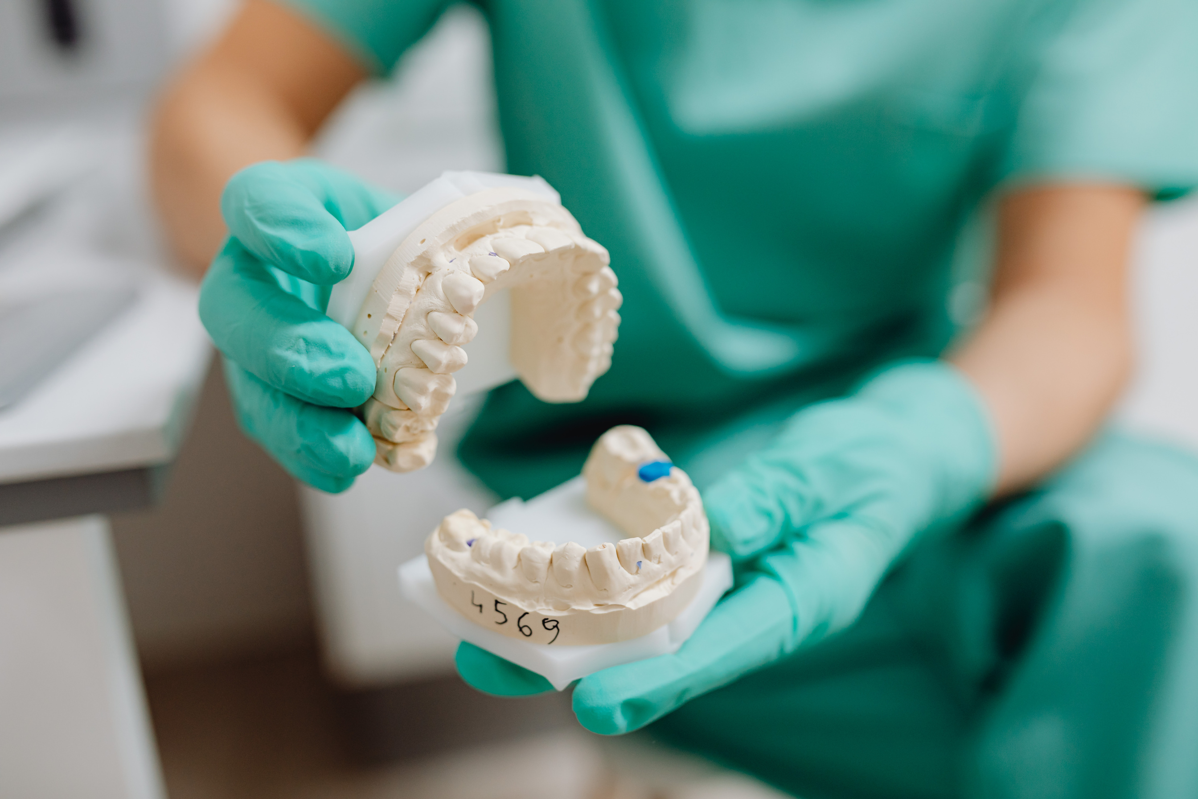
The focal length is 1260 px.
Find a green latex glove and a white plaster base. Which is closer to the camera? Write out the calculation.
Green latex glove: at (803, 538), depth: about 34.2 cm
White plaster base: at (560, 655), depth: about 29.6 cm
Compare the depths: 29.6 < 34.2
Closer to the camera: white plaster base
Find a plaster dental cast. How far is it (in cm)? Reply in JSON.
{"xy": [580, 571], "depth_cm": 29.3}
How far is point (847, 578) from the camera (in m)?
0.329
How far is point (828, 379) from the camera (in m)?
0.485
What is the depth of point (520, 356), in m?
0.340
